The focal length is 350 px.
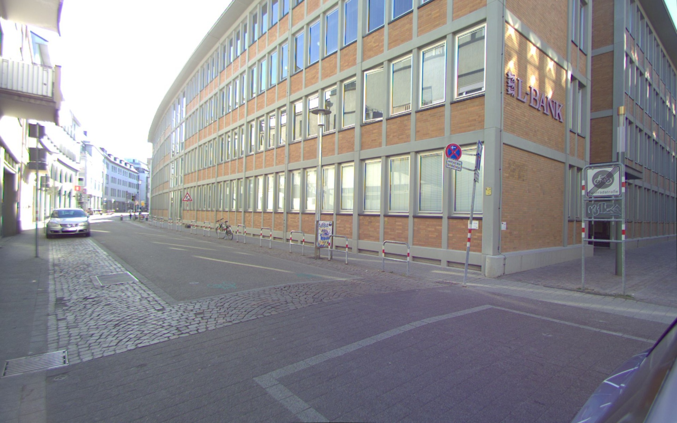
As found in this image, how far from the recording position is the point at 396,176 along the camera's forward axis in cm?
1188

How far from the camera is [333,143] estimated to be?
14393 millimetres

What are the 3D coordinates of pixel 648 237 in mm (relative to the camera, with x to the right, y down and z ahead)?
(17560, 1585, 19566)

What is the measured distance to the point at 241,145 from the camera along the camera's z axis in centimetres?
2208

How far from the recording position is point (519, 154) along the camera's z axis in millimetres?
10016

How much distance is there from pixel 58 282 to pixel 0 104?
705 cm

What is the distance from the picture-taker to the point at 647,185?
2038cm

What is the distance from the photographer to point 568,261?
11621 mm

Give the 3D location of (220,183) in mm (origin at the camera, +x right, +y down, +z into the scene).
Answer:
(-8128, -1678, 25023)

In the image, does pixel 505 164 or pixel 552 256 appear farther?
pixel 552 256

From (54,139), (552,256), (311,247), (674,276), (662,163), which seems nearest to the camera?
(674,276)

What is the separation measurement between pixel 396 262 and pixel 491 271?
9.23 feet

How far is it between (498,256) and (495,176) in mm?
1957

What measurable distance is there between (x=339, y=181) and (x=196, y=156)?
67.0ft

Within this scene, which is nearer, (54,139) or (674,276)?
(674,276)

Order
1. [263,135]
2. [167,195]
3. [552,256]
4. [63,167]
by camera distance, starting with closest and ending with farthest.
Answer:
[552,256], [263,135], [167,195], [63,167]

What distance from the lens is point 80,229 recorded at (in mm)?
17388

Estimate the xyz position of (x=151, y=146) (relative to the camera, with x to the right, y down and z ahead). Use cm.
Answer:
(-3432, -1096, 6570)

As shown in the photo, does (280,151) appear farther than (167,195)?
No

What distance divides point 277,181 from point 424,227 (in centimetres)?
945

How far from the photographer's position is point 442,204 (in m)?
10.5

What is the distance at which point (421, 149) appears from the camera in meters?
11.1

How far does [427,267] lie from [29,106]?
41.9 ft
